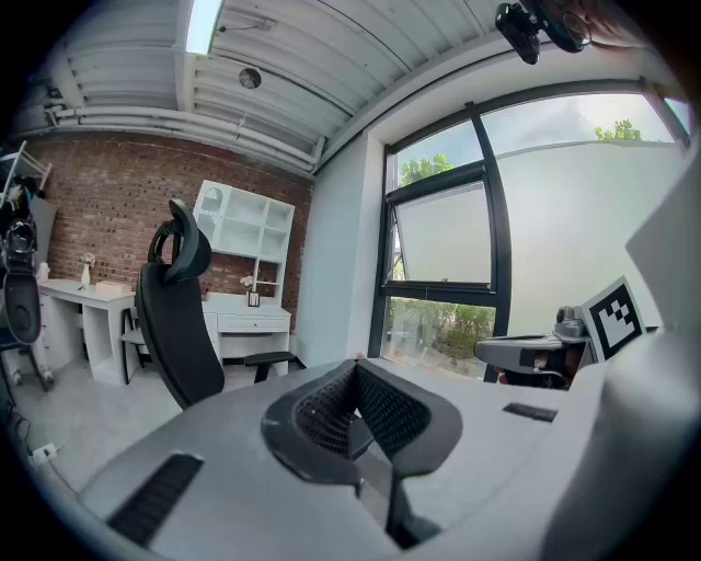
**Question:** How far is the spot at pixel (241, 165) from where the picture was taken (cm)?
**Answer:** Somewhere near 161.6 cm.

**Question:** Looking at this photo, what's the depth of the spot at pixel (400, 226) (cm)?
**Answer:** Estimated at 147.2 cm.

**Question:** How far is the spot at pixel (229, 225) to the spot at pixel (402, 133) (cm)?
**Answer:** It's about 199.7 cm.

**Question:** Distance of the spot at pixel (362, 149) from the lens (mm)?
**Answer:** 1427 mm.

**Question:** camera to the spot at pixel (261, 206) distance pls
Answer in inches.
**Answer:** 64.3 in, roughly.

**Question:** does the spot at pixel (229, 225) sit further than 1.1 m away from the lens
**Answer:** Yes.

